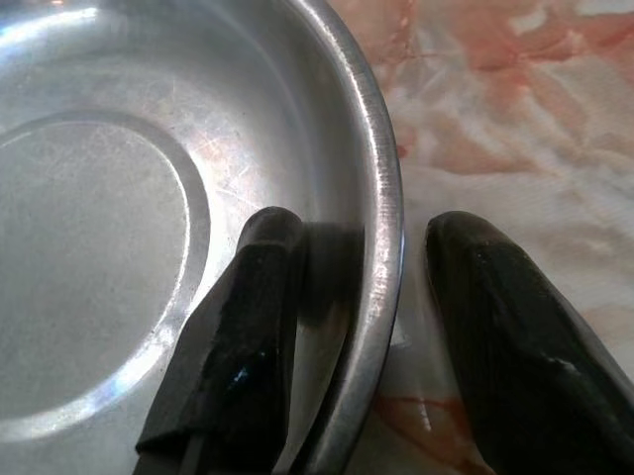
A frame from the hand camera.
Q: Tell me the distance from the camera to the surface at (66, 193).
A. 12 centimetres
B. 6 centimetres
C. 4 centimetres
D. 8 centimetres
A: A
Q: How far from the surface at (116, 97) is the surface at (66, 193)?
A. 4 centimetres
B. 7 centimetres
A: A
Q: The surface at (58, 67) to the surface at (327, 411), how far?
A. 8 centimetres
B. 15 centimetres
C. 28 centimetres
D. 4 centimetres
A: B
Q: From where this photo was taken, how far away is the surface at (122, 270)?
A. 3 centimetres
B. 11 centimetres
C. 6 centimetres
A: B
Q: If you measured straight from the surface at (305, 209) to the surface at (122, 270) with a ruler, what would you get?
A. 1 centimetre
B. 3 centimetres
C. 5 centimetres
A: C
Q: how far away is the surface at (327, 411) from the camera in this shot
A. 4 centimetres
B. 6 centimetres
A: B
